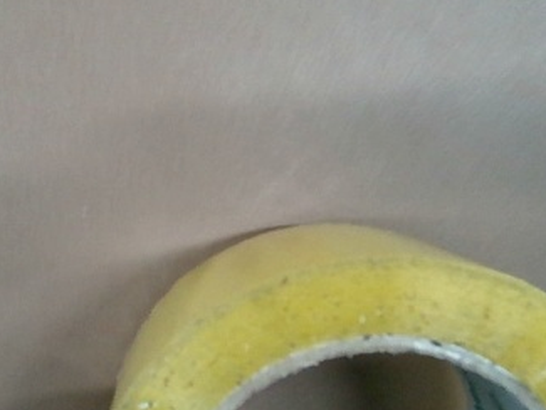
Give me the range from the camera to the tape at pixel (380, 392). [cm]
It's 18.4 cm away.

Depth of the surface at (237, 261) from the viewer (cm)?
Around 15.0 cm.

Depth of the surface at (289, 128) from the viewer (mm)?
173 mm.

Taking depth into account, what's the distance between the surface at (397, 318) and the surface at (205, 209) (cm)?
Roughly 6.6 cm.

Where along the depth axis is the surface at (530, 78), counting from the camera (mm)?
Depth: 189 mm.

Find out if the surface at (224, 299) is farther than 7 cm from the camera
yes

